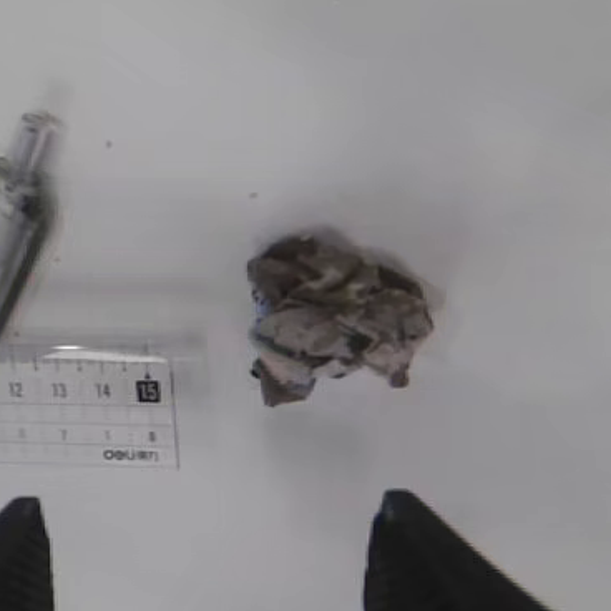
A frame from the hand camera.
Along the direction of approach, how far does the ruler at pixel (39, 404) lie ahead of the tips? Report lengths in millimeters. Leave out the unit. 61
Determine if the ruler at pixel (39, 404) is positioned left of the end effector. Yes
